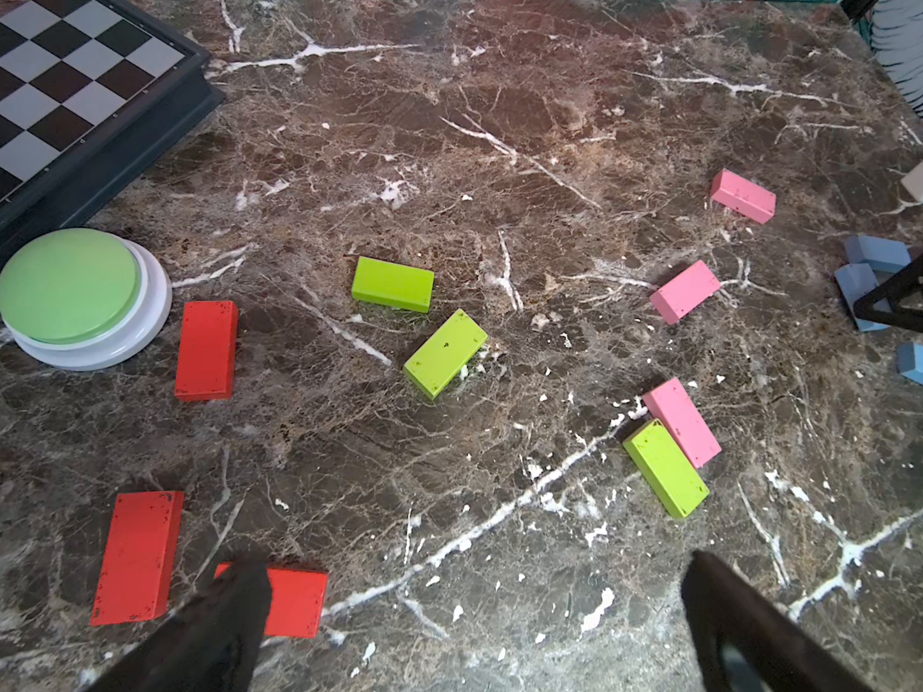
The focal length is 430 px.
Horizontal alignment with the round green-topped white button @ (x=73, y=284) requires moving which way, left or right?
Looks like left.
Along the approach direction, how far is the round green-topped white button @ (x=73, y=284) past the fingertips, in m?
The round green-topped white button @ (x=73, y=284) is 0.181 meters ahead.
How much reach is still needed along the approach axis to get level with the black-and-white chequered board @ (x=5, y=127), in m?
Roughly 0.244 meters ahead of the tips.
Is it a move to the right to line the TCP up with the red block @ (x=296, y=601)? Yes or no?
No
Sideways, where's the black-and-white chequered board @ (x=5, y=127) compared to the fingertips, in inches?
Looks like 12.1 inches to the left.
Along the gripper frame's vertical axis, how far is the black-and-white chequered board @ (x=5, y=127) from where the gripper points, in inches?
In gripper coordinates, the vertical correction needed to align with the black-and-white chequered board @ (x=5, y=127) is 2.9 inches up.
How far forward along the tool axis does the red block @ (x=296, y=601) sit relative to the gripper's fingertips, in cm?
About 9.0 centimeters.
